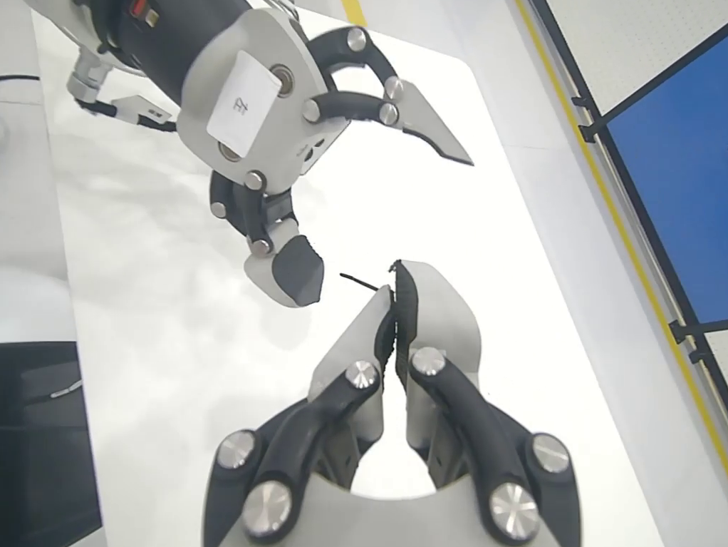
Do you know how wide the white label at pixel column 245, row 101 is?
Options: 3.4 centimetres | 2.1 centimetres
2.1 centimetres
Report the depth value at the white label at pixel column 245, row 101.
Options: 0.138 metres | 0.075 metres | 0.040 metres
0.138 metres
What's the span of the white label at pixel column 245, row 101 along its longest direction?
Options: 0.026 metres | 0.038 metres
0.038 metres
